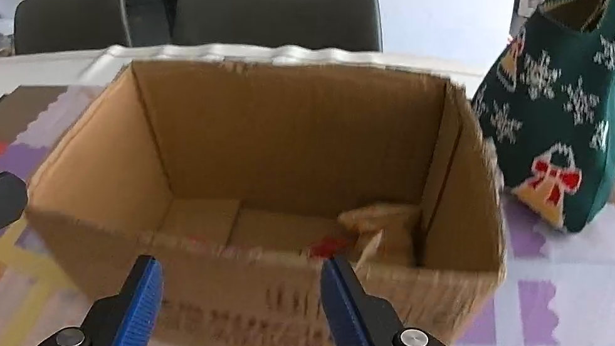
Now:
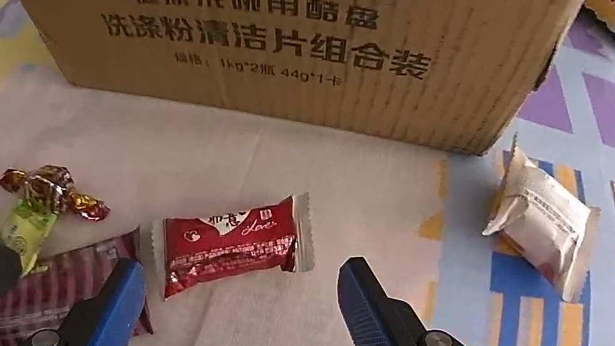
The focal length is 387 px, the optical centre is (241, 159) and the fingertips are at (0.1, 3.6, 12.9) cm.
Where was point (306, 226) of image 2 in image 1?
out of view
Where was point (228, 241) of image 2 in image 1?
out of view
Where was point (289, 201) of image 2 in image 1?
out of view
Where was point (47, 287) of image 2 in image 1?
out of view
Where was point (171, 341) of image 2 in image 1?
out of view
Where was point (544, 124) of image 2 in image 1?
[472, 343]
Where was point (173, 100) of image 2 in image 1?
out of view
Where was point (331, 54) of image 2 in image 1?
[301, 331]
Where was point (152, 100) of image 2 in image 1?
out of view
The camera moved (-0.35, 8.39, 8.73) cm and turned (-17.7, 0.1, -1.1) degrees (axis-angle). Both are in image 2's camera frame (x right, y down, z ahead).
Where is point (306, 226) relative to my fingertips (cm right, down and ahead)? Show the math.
In image 1: out of view, so can't triangulate
Depth by eye: about 14.4 cm
Right of the camera = (x - centre x) * depth / focal length = (306 - 241) * 14.4 / 387 = 2.4 cm
Down from the camera = (y - centre y) * depth / focal length = (226 - 159) * 14.4 / 387 = 2.5 cm
Offset = (right, down, depth) - fingertips = (2.4, 2.5, 14.4) - (0.1, 3.6, 12.9) = (2.3, -1.1, 1.5) cm
Between the fingers? no
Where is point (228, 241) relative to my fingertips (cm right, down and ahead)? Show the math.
In image 1: out of view, so can't triangulate
Depth by eye: about 13.7 cm
Right of the camera = (x - centre x) * depth / focal length = (228 - 241) * 13.7 / 387 = -0.5 cm
Down from the camera = (y - centre y) * depth / focal length = (241 - 159) * 13.7 / 387 = 2.9 cm
Offset = (right, down, depth) - fingertips = (-0.5, 2.9, 13.7) - (0.1, 3.6, 12.9) = (-0.6, -0.7, 0.8) cm
Between the fingers? maybe
